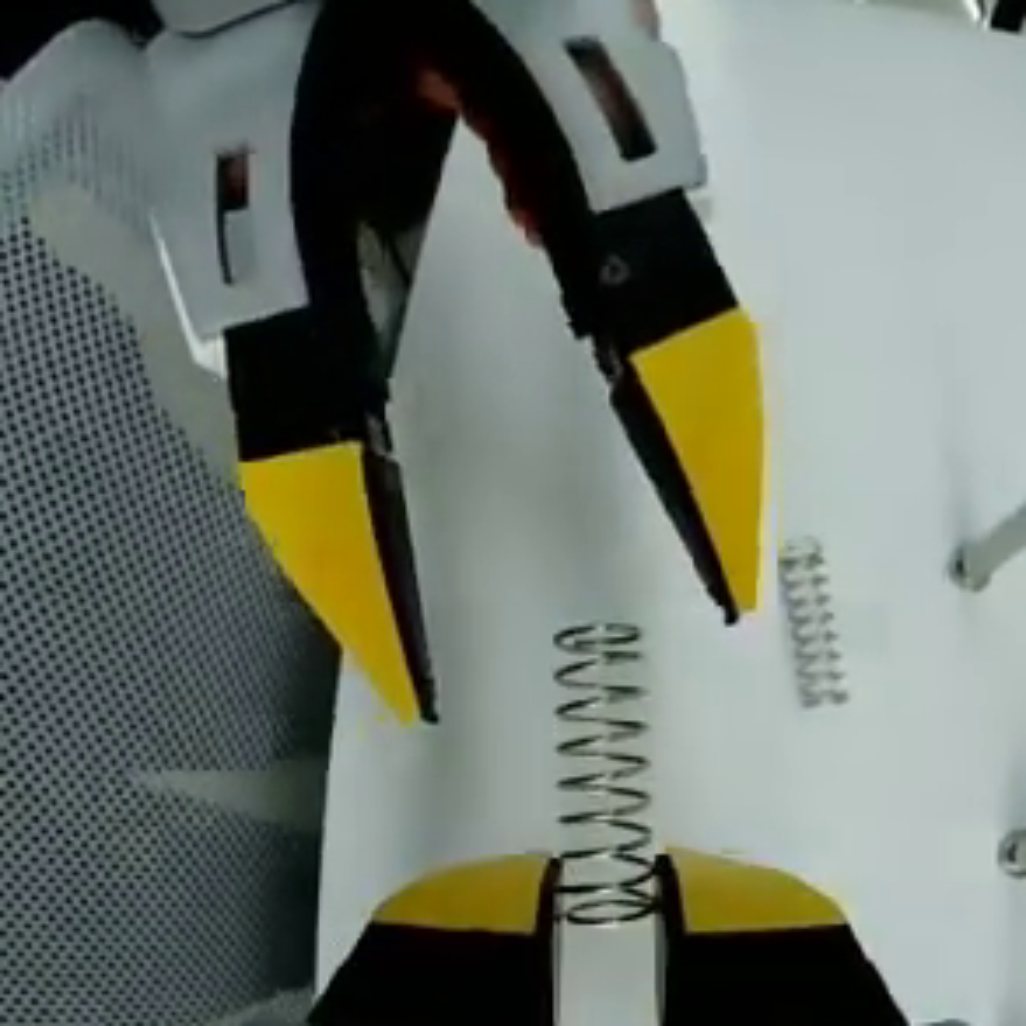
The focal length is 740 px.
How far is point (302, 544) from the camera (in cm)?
11.1
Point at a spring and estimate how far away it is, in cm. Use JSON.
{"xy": [807, 590], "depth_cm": 23.3}
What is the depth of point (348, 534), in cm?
11.2
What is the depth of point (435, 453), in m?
0.260
